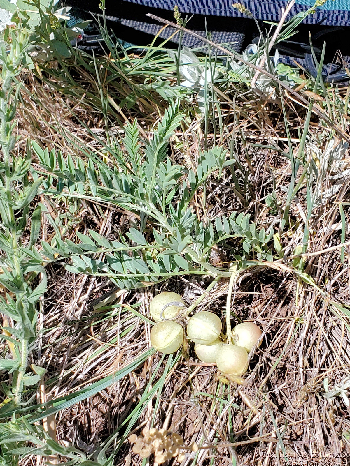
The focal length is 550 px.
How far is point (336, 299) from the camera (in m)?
0.353
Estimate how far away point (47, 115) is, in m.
0.392
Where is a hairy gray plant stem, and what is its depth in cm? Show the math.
Pixel: (21, 371)
Opposite edges: (16, 404), (26, 340)
Apparent size = sqrt((26 - 16)^2 + (404 - 340)^2) = 65 px
True size ≈ 3.5 cm
Depth = focal length * true size / apparent size = 550 * 3.5 / 65 = 29.6 cm
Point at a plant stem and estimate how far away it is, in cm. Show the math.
Pixel: (228, 303)
Opposite edges: (228, 342), (233, 265)
Apparent size = sqrt((233 - 228)^2 + (342 - 265)^2) = 77 px
True size ≈ 4.6 cm
Depth = focal length * true size / apparent size = 550 * 4.6 / 77 = 32.9 cm
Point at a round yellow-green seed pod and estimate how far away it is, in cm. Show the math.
Pixel: (163, 302)
Opposite edges: (150, 315), (180, 296)
Apparent size = sqrt((180 - 150)^2 + (315 - 296)^2) = 36 px
True size ≈ 2.2 cm
Depth = focal length * true size / apparent size = 550 * 2.2 / 36 = 33.6 cm
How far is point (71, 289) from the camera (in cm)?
37.6
